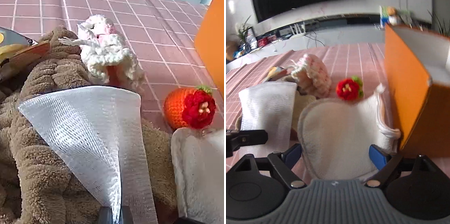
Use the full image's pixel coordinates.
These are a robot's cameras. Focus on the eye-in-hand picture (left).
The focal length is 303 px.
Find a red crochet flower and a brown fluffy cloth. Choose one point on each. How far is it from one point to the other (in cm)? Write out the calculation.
Red crochet flower: pixel (191, 108), depth ≈ 25.6 cm
Brown fluffy cloth: pixel (3, 147), depth ≈ 17.6 cm
Gap in the image plane ≈ 13.8 cm
Depth gap = 25.6 - 17.6 = 8.0 cm
Total distance = √(gap in the image plane² + depth gap²) = √(13.8² + 8.0²) = 16.0 cm
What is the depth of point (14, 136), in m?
0.16
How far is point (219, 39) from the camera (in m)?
0.36
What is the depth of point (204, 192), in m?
0.21
